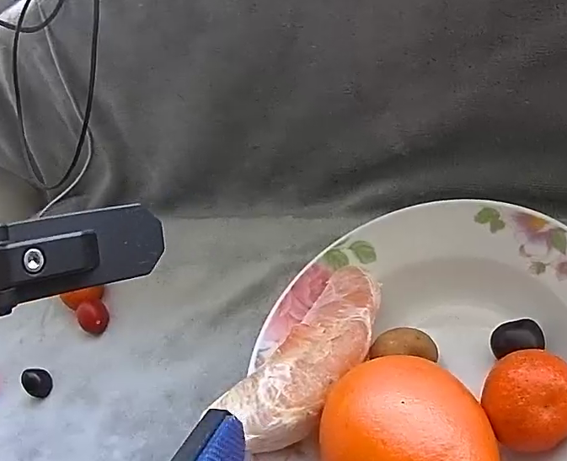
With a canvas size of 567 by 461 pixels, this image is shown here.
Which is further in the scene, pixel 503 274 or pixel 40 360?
pixel 40 360

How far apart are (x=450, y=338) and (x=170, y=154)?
0.254 meters

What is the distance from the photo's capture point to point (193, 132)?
14.05 inches

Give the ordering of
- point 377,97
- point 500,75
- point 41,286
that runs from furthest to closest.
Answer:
point 377,97
point 500,75
point 41,286

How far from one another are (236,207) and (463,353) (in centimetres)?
22.2

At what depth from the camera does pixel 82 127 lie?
0.378 metres

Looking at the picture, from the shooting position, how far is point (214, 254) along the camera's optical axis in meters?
0.344

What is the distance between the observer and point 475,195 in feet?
0.938

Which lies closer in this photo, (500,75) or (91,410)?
(500,75)

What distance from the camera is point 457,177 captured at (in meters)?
0.287

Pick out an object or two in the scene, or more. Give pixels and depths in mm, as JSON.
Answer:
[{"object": "round white floral-rimmed plate", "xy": [460, 246], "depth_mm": 241}]

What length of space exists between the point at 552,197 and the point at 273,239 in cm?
16.8

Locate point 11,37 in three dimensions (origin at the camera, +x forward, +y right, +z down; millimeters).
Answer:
(348, -222, -150)

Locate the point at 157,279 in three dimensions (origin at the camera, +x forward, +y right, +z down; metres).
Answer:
(0.358, -0.089, 0.032)

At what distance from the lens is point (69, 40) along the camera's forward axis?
326 millimetres

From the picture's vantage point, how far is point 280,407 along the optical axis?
0.198 metres

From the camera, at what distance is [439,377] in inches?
6.87

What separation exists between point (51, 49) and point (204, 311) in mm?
220
